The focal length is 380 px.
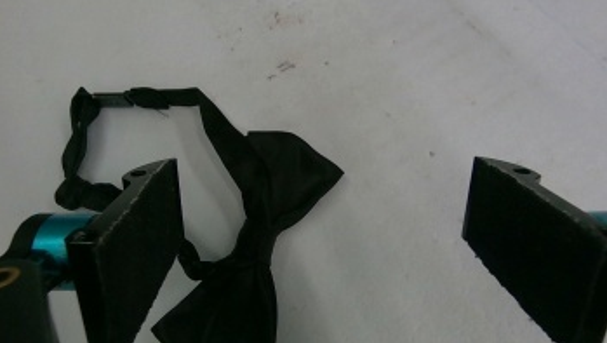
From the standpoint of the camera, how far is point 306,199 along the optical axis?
159 millimetres

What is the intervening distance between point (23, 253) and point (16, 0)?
8.60 inches

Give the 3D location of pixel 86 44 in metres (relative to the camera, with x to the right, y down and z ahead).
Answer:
(-0.119, -0.070, 0.198)

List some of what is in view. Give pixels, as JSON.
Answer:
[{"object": "bow tie", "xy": [260, 216]}]

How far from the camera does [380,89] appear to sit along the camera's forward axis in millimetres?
188

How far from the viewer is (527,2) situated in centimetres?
20.9

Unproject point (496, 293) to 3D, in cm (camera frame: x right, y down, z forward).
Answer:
(7.6, 4.8, 15.4)

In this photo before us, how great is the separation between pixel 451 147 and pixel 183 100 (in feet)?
0.420

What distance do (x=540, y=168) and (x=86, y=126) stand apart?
0.212 meters

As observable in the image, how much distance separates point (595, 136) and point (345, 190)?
0.119 meters

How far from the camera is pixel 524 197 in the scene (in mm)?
85

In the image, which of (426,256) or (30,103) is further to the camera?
(30,103)

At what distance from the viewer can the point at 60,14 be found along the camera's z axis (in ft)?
0.676

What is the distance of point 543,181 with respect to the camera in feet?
0.563

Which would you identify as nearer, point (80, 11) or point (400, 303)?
point (400, 303)

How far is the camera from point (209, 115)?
17.0 centimetres

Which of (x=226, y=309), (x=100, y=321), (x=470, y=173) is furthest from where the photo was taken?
(x=470, y=173)

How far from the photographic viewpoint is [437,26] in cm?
20.3
